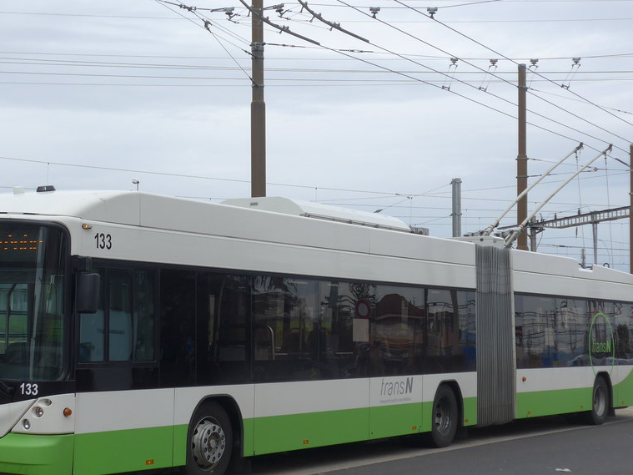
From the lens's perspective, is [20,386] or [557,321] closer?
[20,386]

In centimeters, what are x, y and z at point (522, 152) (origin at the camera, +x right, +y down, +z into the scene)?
(521, -216, 2820)

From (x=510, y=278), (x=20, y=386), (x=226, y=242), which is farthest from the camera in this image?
(x=510, y=278)

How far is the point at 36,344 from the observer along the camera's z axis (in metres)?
9.74

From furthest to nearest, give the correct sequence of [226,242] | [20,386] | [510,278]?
[510,278] > [226,242] > [20,386]

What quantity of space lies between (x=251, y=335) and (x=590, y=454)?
6.33m

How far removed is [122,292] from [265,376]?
99.2 inches

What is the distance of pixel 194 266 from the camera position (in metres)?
11.5

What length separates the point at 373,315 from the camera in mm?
14685

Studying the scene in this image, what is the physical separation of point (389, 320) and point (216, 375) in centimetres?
405

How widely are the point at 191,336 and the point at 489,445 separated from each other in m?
7.34

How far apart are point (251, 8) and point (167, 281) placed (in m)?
6.16

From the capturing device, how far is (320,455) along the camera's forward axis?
15.1m

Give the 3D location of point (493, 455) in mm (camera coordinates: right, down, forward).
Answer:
(2479, 3061, 15636)

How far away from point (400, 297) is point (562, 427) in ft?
22.4

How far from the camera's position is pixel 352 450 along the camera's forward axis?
16045 millimetres

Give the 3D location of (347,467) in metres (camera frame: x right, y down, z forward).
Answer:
(0.39, 2.90, 13.95)

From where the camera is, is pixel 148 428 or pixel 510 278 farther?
pixel 510 278

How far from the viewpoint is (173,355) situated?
11.0 meters

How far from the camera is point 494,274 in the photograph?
18.1m

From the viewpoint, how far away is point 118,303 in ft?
34.3

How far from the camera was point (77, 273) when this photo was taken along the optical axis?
9.87 metres

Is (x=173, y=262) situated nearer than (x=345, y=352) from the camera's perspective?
Yes
